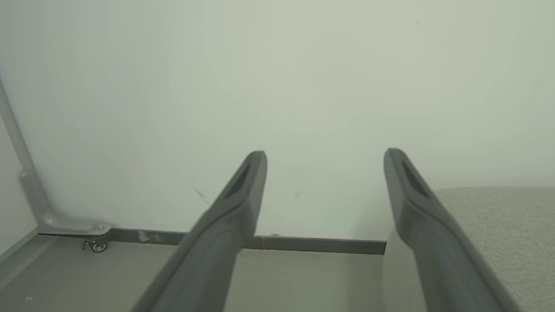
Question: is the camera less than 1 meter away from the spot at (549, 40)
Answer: yes

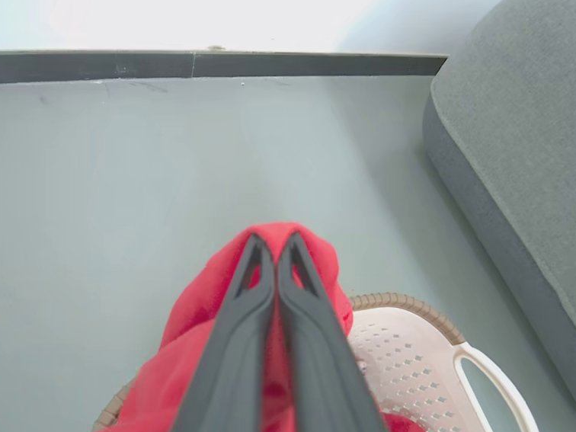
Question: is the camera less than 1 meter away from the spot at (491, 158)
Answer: yes

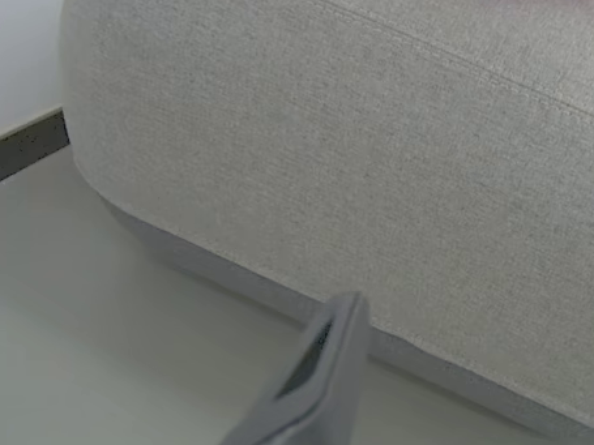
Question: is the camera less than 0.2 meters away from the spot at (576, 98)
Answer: no

